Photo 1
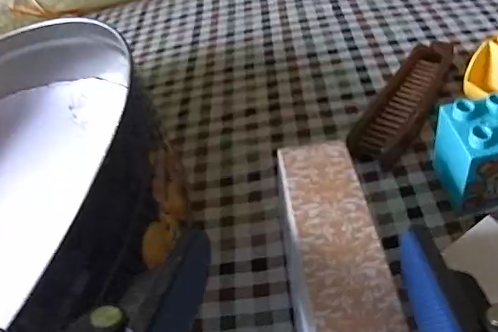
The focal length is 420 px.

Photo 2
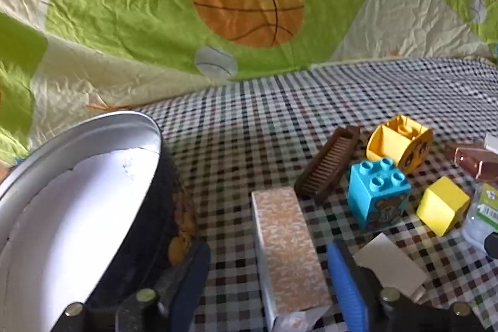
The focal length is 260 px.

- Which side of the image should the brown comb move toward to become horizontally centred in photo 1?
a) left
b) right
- a)
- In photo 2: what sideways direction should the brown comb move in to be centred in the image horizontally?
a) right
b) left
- b)
